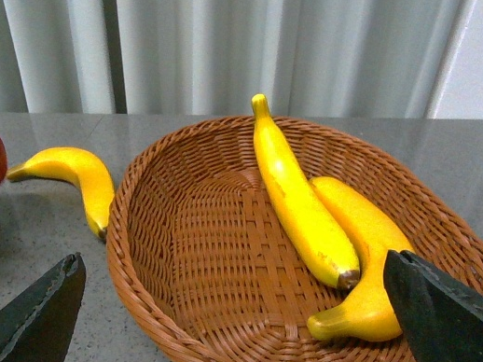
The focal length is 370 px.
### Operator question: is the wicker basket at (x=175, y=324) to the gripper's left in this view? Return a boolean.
true

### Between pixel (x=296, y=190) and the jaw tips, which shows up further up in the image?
Pixel (x=296, y=190).

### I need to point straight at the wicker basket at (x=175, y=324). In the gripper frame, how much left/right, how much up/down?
0.7 inches to the left and 3.5 inches down.

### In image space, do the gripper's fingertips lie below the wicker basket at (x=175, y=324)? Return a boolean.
False.

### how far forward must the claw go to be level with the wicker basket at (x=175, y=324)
Approx. 1.9 inches.

